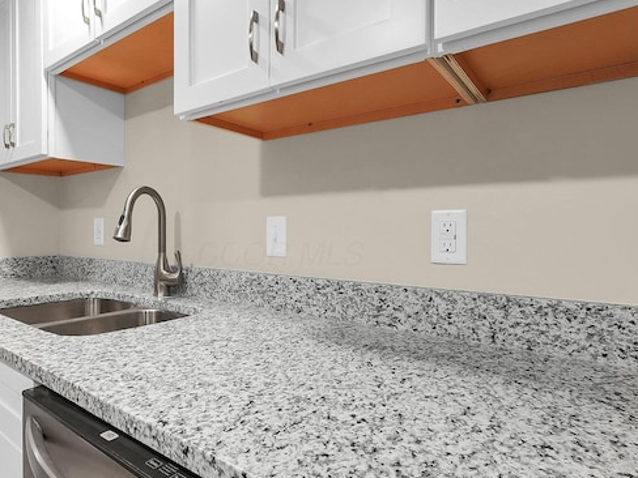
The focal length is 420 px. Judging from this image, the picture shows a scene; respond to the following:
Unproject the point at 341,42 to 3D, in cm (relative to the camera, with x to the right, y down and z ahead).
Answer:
(4, -35, 78)

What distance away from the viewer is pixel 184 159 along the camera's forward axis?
1534 mm

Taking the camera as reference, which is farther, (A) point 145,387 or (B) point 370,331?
(B) point 370,331

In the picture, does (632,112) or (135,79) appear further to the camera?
(135,79)

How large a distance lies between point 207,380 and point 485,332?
583 mm

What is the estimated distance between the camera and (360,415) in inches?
20.8

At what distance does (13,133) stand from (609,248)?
204 centimetres

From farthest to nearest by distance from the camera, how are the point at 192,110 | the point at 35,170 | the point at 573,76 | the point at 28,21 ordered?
the point at 35,170, the point at 28,21, the point at 192,110, the point at 573,76

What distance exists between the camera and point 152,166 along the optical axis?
1.66 metres

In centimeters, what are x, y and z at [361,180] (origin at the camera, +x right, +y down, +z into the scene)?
(11, -15, 112)

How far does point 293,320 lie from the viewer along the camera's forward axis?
42.5 inches

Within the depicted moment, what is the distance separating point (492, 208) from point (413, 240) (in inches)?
7.2

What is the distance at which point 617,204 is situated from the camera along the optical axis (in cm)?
82

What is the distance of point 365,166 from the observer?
3.65ft

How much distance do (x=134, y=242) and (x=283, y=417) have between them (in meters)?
1.40

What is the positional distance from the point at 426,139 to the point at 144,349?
777mm

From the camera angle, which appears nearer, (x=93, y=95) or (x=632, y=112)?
(x=632, y=112)

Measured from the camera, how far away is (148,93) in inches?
66.1

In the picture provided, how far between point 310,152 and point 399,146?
266 mm

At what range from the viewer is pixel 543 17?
62cm

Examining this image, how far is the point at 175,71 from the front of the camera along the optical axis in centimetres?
105

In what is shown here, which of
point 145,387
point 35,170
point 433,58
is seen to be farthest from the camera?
point 35,170

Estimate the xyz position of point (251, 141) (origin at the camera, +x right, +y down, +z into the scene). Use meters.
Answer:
(-0.22, -0.31, 1.34)
